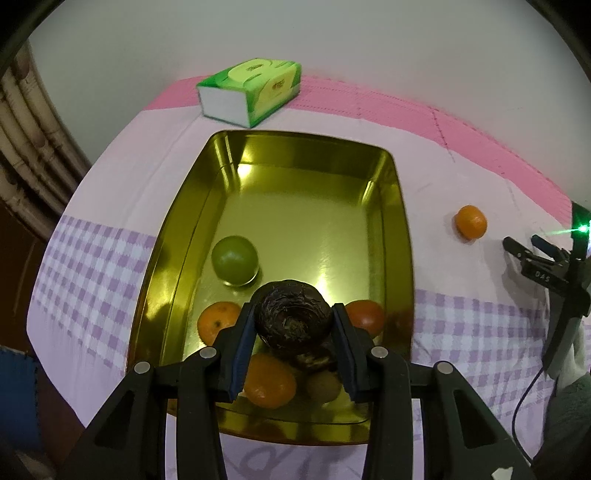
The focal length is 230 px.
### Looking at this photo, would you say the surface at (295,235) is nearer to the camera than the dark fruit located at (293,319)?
No.

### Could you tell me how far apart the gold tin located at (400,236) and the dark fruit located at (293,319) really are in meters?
0.106 m.

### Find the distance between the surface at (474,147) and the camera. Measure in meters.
0.297 m.

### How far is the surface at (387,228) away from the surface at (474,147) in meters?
0.330 m.

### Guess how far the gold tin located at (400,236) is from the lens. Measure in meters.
0.160 m.

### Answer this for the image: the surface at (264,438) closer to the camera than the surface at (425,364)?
Yes.

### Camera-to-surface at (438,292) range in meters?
0.181 m.

